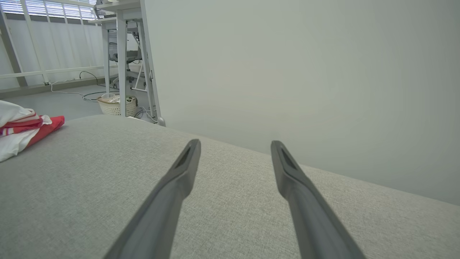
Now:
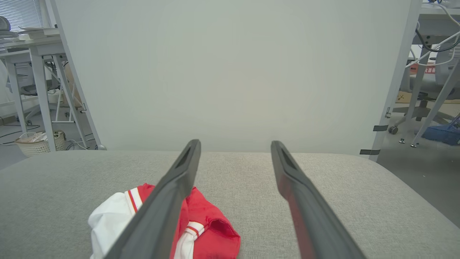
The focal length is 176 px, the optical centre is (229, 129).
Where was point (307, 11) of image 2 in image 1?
out of view
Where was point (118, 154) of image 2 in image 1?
[167, 135]
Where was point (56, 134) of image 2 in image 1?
[129, 99]
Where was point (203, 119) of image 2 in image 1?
[279, 111]
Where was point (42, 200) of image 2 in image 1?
[60, 176]
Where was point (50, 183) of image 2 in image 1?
[81, 154]
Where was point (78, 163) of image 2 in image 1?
[122, 135]
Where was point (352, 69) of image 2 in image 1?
out of view
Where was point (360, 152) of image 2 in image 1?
out of view
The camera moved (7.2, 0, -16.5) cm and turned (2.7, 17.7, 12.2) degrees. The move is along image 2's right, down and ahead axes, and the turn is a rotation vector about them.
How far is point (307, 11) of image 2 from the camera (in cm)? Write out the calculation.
Match in image 1: out of view, so can't triangulate
Depth by eye ≈ 48.8 cm
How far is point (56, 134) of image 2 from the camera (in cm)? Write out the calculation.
Match in image 1: (129, 99)
Lens distortion: too large to triangulate
Depth by eye ≈ 125.1 cm
